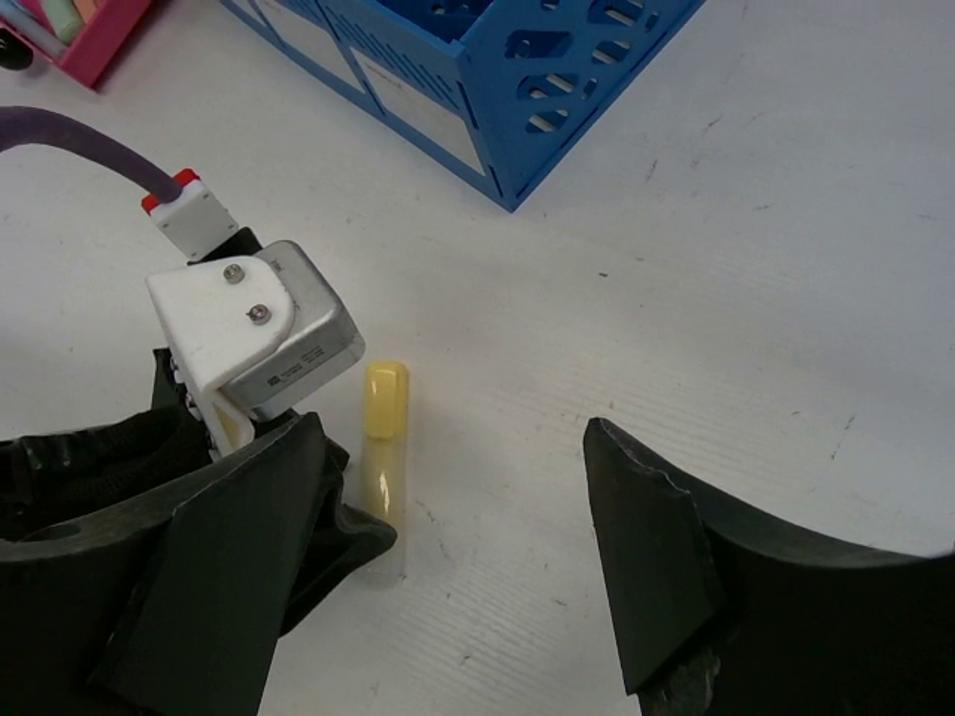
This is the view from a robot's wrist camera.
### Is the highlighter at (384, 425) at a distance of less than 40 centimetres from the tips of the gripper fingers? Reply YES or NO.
YES.

